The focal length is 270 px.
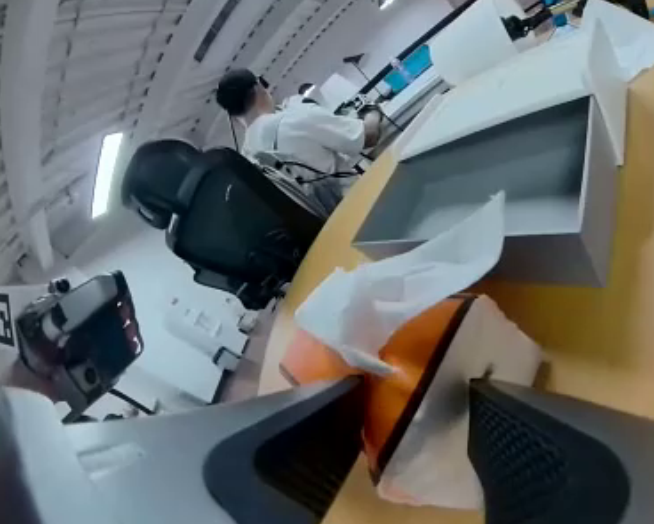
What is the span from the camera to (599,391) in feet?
0.282

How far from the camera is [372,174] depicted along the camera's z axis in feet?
2.151

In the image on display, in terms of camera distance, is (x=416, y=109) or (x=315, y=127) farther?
(x=416, y=109)

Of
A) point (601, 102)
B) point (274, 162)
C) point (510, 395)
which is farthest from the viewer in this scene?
point (274, 162)

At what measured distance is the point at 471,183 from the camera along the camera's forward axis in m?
0.259

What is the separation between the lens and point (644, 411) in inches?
2.38

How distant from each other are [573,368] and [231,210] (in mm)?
735

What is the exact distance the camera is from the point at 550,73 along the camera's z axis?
13.9 cm

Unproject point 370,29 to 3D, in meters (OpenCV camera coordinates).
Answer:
(0.449, -3.987, 3.729)

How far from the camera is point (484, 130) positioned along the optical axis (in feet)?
0.715

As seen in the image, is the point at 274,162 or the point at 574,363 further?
the point at 274,162

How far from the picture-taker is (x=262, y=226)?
750 mm

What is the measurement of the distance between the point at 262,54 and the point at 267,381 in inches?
195.23

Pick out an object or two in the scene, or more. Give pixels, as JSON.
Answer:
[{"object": "crumpled white tissue", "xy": [395, 276]}, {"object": "open grey rectangular box", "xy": [475, 205]}]

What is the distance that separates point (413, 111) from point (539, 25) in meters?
0.818

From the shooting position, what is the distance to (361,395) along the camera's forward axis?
97mm

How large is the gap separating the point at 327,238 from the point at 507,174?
0.450m

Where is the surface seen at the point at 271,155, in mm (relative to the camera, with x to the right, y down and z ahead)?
(-188, -332, 851)
